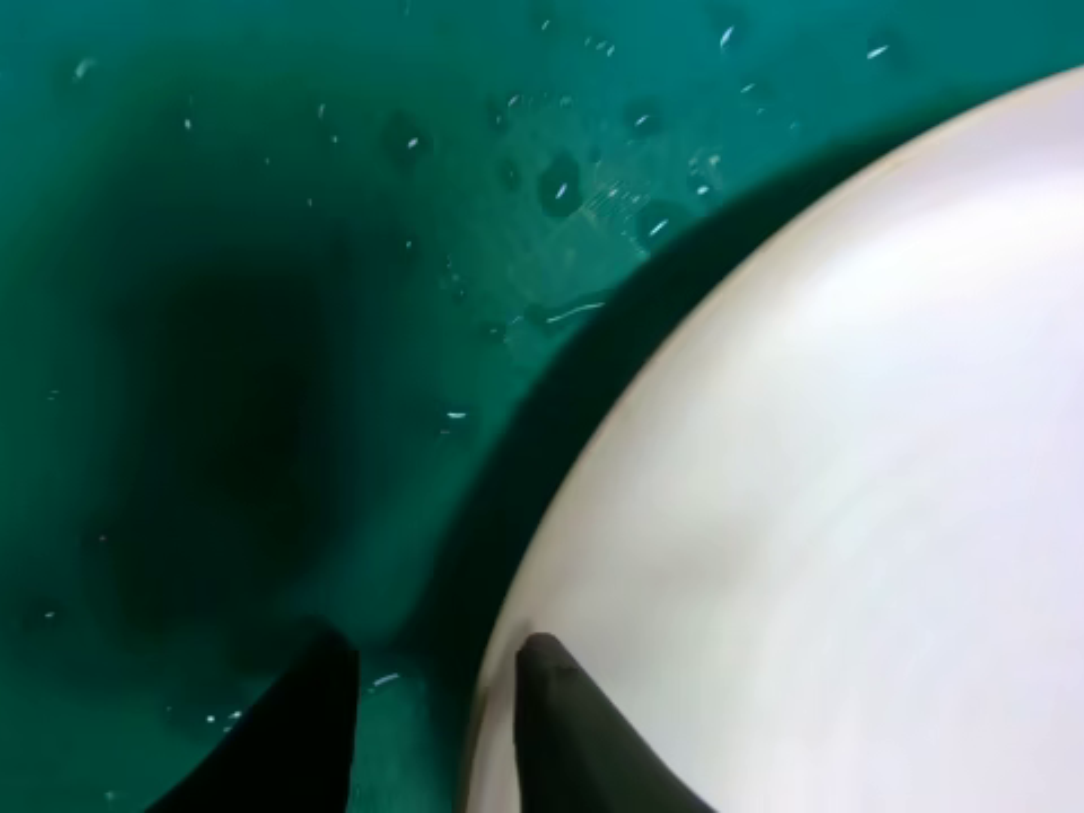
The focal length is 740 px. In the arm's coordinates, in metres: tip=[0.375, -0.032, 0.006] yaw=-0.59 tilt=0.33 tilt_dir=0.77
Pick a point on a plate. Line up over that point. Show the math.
Plate: pixel (886, 452)
Going straight down, the gripper lands at: (426, 638)
Gap right in the picture ≈ 0.069 m
Gap up in the picture ≈ 0.026 m
Picture right, in the arm's axes = (cos(yaw), sin(yaw)) = (cos(-0.59), sin(-0.59)) = (0.831, -0.556)
Picture up, in the arm's axes = (-sin(yaw), cos(yaw)) = (0.556, 0.831)
Move = gap right × picture right + gap up × picture up = 0.069 × (0.831, -0.556) + 0.026 × (0.556, 0.831) = (0.072, -0.017) m
Goal = tip + move = (0.375, -0.032) + (0.072, -0.017) = (0.447, -0.049) m
Length of the move = √(0.072² + (-0.017)²) = 0.074 m
Lined up already (within 0.02 m)? 0.074 ≥ 0.02, so no
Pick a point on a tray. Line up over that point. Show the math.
Tray: pixel (50, 339)
Going straight down, the gripper lands at: (426, 638)
Gap right in the picture ≈ -0.049 m
Gap up in the picture ≈ 0.042 m
Picture right, in the arm's axes = (cos(yaw), sin(yaw)) = (cos(-0.59), sin(-0.59)) = (0.831, -0.556)
Picture up, in the arm's axes = (-sin(yaw), cos(yaw)) = (0.556, 0.831)
Move = gap right × picture right + gap up × picture up = -0.049 × (0.831, -0.556) + 0.042 × (0.556, 0.831) = (-0.017, 0.062) m
Goal = tip + move = (0.375, -0.032) + (-0.017, 0.062) = (0.358, 0.030) m
Length of the move = √((-0.017)² + 0.062²) = 0.064 m
Lined up already (within 0.02 m)? 0.064 ≥ 0.02, so no
